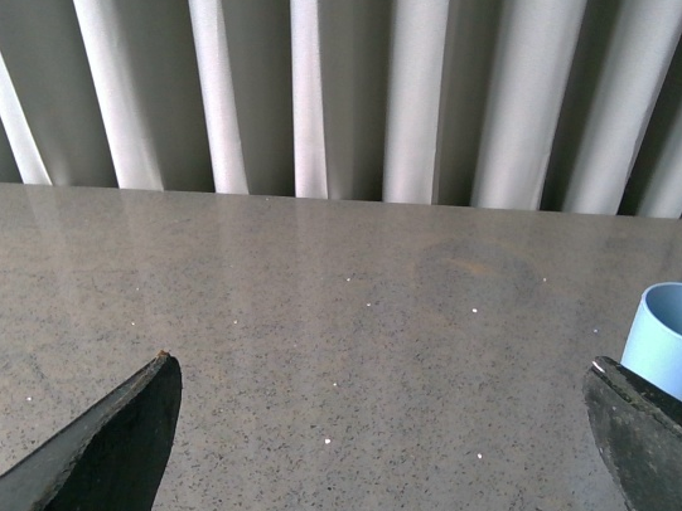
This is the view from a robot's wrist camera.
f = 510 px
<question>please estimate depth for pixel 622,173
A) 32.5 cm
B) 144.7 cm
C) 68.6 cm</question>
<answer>C) 68.6 cm</answer>
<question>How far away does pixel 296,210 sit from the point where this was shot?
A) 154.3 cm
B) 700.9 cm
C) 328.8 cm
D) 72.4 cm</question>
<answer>D) 72.4 cm</answer>
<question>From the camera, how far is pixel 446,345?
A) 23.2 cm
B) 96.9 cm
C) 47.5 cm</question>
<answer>C) 47.5 cm</answer>
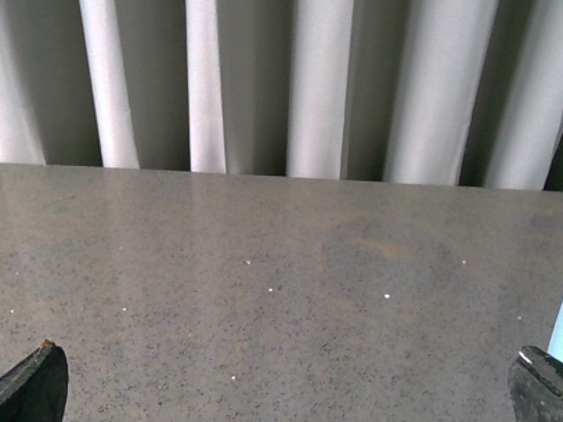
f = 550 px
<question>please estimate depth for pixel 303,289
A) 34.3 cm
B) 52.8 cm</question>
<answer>B) 52.8 cm</answer>
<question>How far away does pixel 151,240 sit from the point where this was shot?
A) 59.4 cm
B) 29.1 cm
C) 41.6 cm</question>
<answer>A) 59.4 cm</answer>
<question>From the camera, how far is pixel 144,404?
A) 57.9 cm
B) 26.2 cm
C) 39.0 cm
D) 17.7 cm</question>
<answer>C) 39.0 cm</answer>
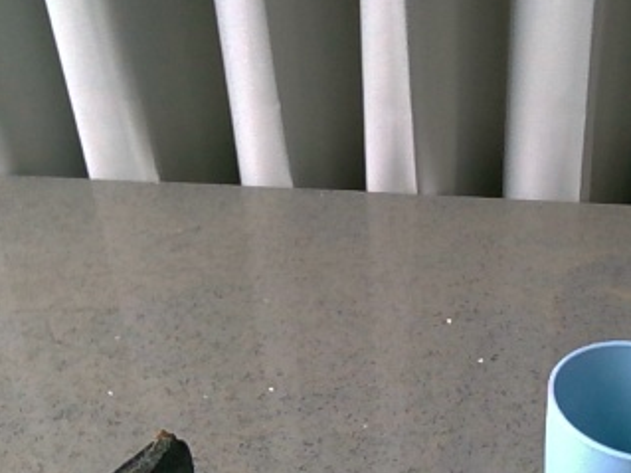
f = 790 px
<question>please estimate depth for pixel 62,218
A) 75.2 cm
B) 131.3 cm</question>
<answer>A) 75.2 cm</answer>
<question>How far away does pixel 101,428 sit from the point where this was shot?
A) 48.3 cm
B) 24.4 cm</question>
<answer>A) 48.3 cm</answer>
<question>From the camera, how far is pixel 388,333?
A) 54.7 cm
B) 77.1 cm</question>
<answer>A) 54.7 cm</answer>
